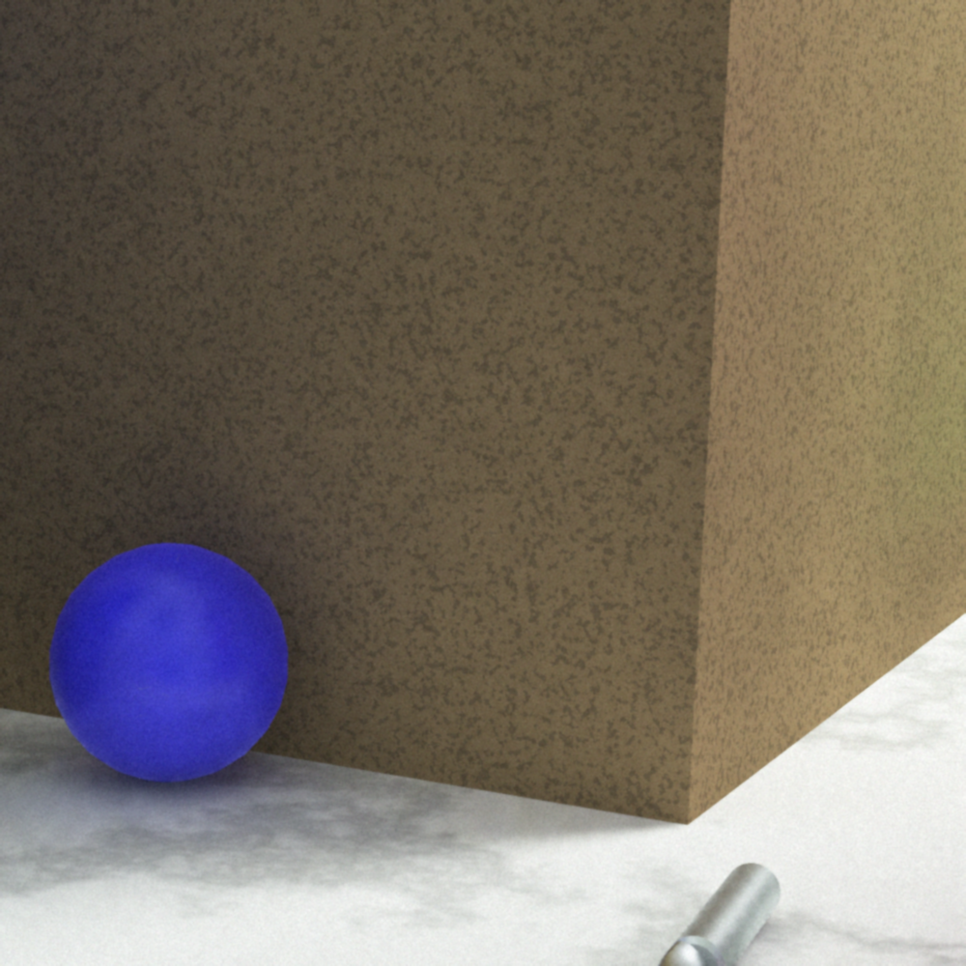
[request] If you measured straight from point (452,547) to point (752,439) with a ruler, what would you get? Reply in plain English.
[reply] 2.2 in
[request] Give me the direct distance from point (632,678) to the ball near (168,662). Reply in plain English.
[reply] The distance is about 3.2 in.
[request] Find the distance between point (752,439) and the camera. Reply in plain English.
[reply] I'd say 18.8 in.
